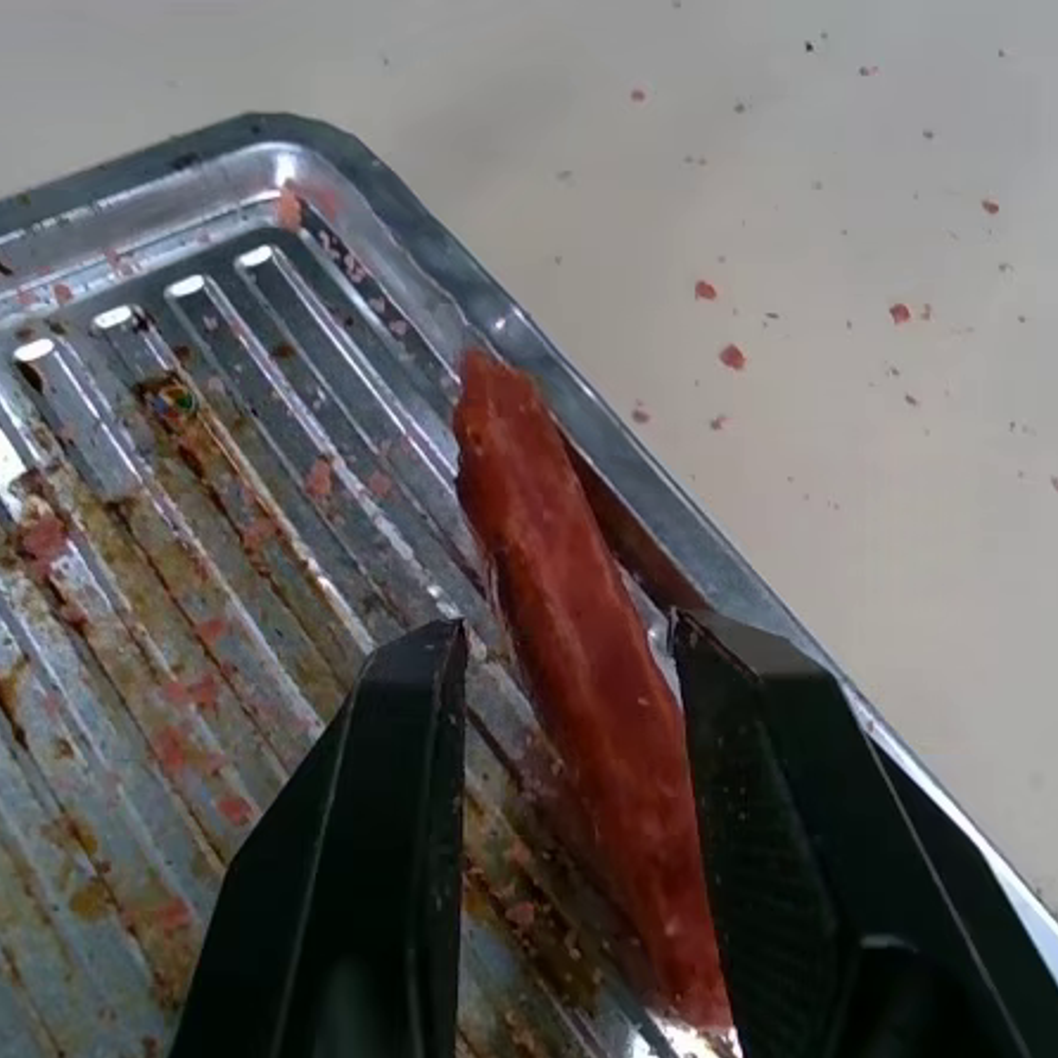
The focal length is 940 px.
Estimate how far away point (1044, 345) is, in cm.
17.9
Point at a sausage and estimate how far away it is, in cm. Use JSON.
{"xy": [582, 679], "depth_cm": 12.0}
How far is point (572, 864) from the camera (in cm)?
12.1
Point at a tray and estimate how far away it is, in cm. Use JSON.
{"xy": [72, 594], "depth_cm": 13.1}
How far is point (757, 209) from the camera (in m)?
0.18
